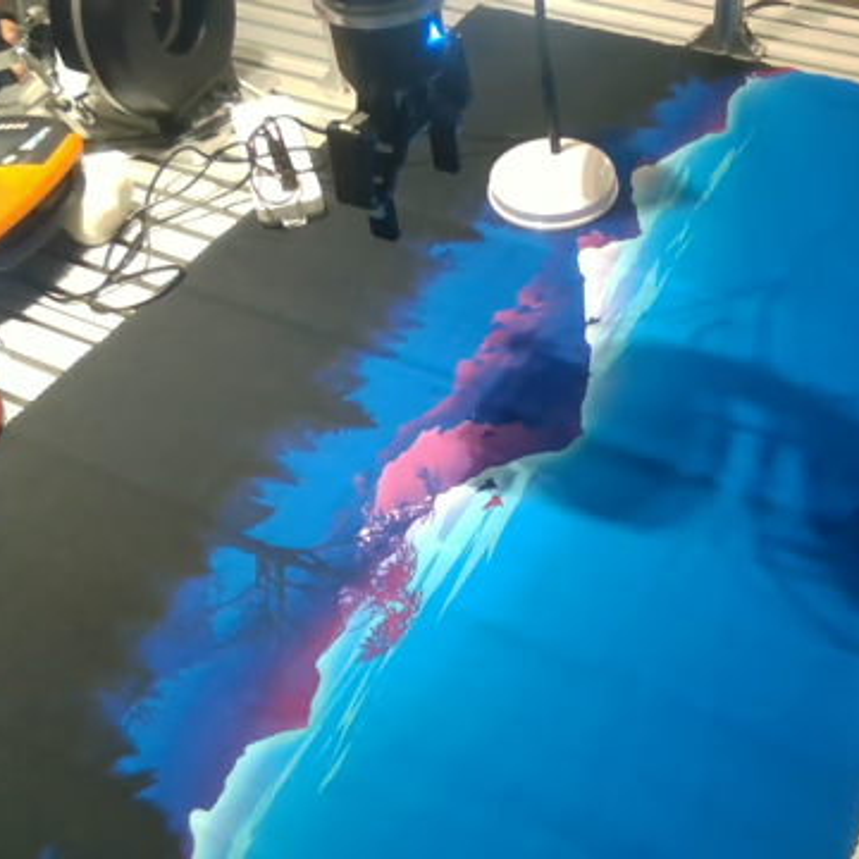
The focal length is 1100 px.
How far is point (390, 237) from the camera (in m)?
0.802
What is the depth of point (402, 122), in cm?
75.2
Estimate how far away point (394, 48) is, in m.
0.702
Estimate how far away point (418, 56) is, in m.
0.712
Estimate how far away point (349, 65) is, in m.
0.720
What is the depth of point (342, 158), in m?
0.735
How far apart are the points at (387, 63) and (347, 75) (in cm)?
3.8
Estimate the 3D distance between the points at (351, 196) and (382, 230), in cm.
4.2
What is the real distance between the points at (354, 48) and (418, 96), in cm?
7.0
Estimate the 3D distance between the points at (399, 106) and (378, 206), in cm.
7.0
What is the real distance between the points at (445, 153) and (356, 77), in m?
0.134
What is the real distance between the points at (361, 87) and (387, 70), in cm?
2.5
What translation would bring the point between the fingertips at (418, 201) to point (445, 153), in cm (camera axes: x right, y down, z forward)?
1.9, -4.0, 1.3
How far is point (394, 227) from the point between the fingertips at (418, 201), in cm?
5.0
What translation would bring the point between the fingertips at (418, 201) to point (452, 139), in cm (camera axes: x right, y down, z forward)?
2.5, -4.7, -0.1
